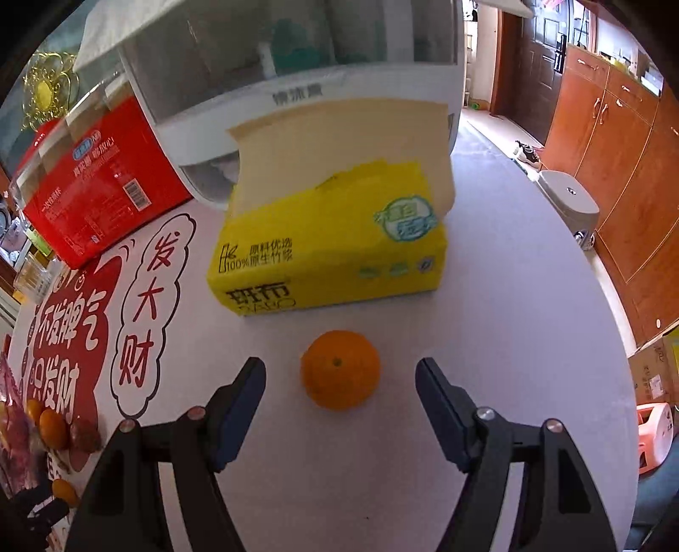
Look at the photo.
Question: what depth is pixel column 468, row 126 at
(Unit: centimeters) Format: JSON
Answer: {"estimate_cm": 28.0}

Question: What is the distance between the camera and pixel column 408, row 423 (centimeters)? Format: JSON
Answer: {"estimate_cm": 12.5}

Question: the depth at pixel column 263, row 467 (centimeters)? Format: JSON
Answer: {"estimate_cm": 12.1}

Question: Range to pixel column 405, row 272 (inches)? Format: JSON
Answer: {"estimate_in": 5.3}

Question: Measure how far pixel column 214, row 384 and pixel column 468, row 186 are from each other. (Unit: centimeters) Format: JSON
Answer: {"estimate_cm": 27.0}

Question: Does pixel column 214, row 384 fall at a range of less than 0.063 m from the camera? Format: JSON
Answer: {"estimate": false}

